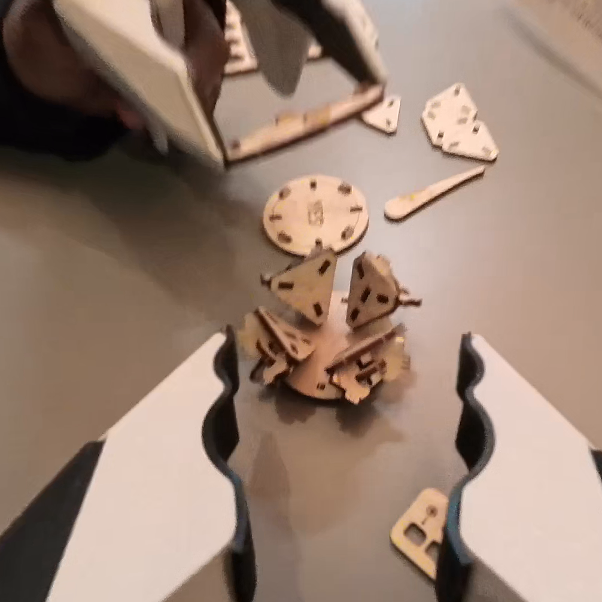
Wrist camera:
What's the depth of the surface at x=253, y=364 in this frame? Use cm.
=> ~20.7 cm
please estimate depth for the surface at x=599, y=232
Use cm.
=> ~22.7 cm
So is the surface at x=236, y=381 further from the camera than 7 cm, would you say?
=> Yes
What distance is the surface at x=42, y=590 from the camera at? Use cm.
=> ~6.4 cm
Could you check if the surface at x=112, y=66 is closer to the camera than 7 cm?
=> No
